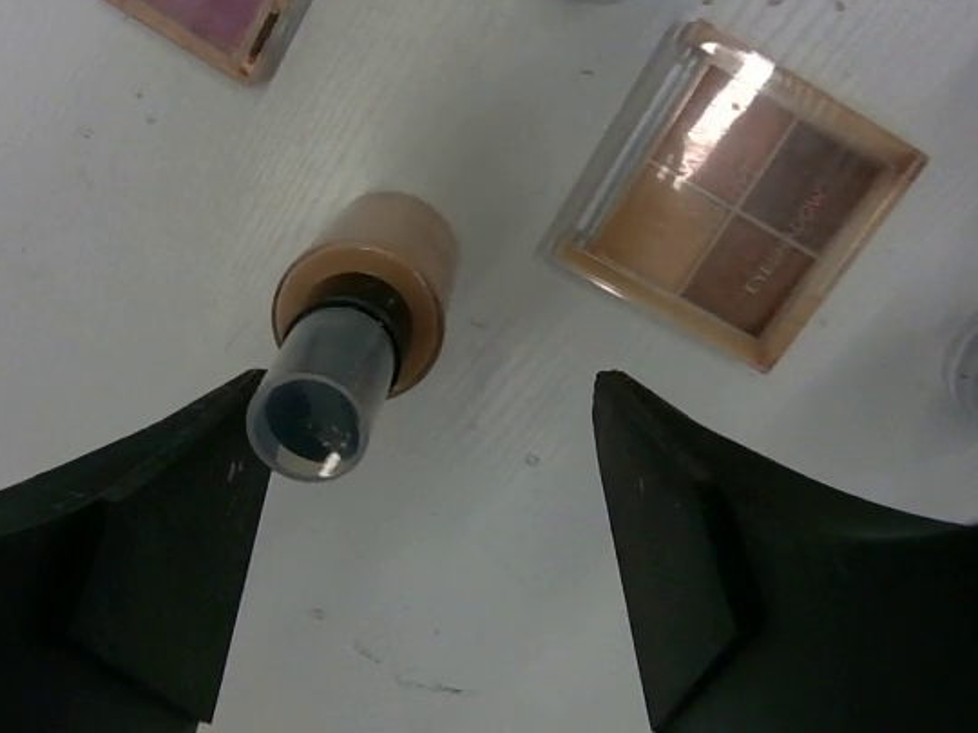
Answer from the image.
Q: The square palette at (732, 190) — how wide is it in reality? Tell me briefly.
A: For the square palette at (732, 190), the width is 70 millimetres.
